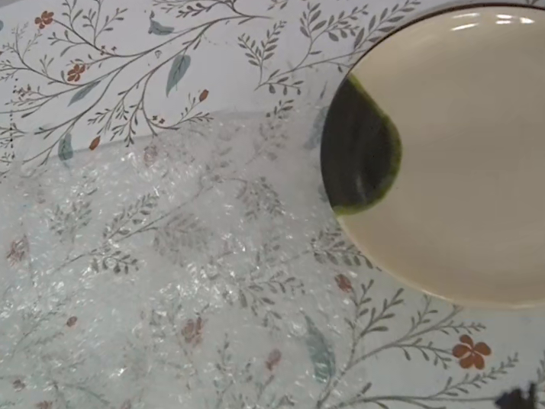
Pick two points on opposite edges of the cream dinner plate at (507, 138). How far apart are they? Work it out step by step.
True span: about 14.7 cm
Edges: (505, 5), (505, 307)
Span in the image = 307 - 5 = 302 px
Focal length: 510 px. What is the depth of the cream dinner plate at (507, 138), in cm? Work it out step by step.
Depth = focal length * true span / span in the image = 510 * 14.7 / 302 = 24.8 cm
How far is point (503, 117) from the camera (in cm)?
26.9
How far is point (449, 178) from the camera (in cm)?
26.5
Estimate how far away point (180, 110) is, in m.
0.349
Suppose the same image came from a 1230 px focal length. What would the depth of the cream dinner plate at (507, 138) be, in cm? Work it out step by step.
Depth = focal length * true span / span in the image = 1230 * 14.7 / 302 = 59.9 cm
